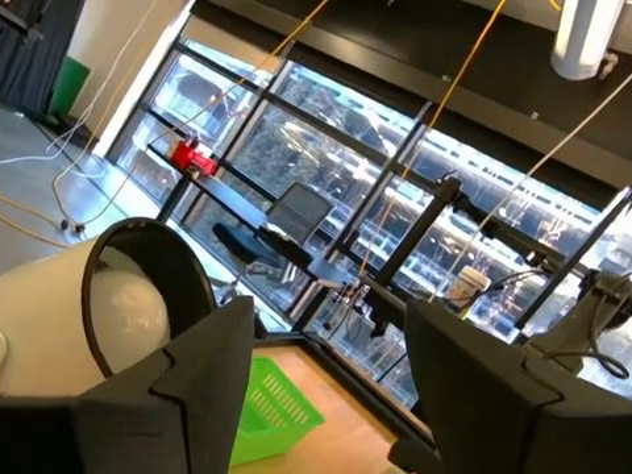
How far back from the lens is pixel (52, 54)?
It's roughly 14 ft from the lens.

How far back from the lens is pixel (157, 148)?
It's roughly 9 ft from the lens.

How far back from the lens is pixel (319, 26)?
It's roughly 13 ft from the lens.

How far back from the lens is pixel (237, 86)?
It's roughly 14 ft from the lens.

How far back from the lens is pixel (304, 42)?
It's roughly 13 ft from the lens.

How far back from the lens is pixel (337, 418)?
It's roughly 2 ft from the lens.

Report the point-to-point distance between pixel (157, 148) and pixel (319, 26).
Roughly 7 ft.

